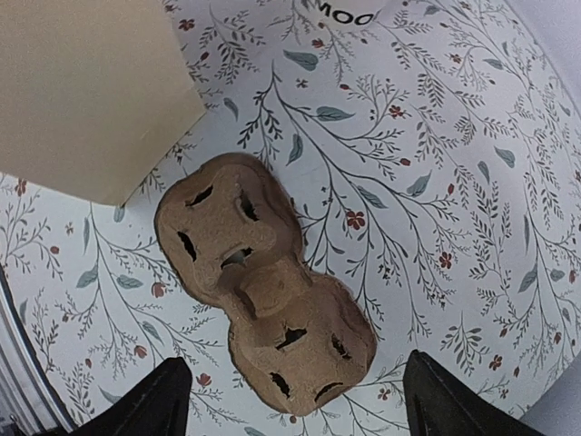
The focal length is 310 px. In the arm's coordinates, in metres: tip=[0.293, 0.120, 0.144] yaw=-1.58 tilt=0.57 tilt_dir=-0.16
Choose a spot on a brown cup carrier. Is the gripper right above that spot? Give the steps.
Brown cup carrier: at (303, 344)
Going straight down, the gripper lands at: (278, 309)
Offset right in the image ≈ 0.014 m
Offset up in the image ≈ -0.017 m
Image right, in the arm's axes = (cos(yaw), sin(yaw)) = (cos(-1.58), sin(-1.58)) = (-0.009, -1.000)
Image up, in the arm's axes = (-sin(yaw), cos(yaw)) = (1.000, -0.009)
Move = offset right · image right + offset up · image up = 0.014 · (-0.009, -1.000) + (-0.017) · (1.000, -0.009) = (-0.017, -0.014) m
New position = tip + move = (0.293, 0.120) + (-0.017, -0.014) = (0.276, 0.106) m
Length of the move = √((-0.017)² + (-0.014)²) = 0.022 m
Lined up (within 0.02 m)? 0.022 ≥ 0.02, so no
